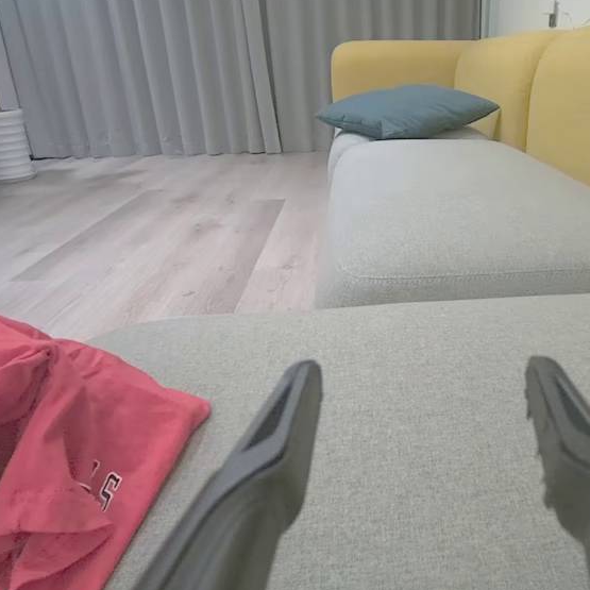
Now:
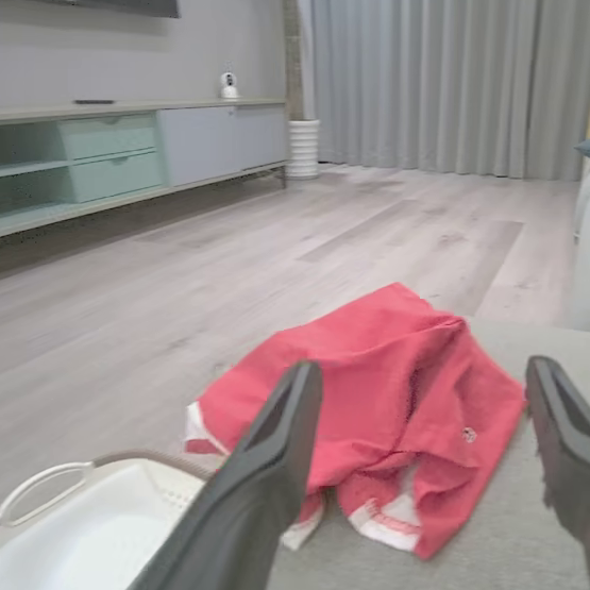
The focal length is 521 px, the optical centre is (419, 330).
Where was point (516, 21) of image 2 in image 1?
out of view
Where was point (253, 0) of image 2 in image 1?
out of view
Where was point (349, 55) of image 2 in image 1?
[47, 30]
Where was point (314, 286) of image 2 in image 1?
[36, 309]
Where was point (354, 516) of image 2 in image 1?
out of view
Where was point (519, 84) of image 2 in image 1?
[255, 54]
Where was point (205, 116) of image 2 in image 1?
out of view
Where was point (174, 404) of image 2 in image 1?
out of view
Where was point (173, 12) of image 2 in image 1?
out of view
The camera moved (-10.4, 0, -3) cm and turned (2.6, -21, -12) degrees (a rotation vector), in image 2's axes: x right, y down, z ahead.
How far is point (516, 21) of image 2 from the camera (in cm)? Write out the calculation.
Match in image 1: out of view, so can't triangulate
Depth by eye ≈ 338.7 cm
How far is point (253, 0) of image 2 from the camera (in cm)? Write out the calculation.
Match in image 1: out of view, so can't triangulate
Depth by eye ≈ 305.8 cm
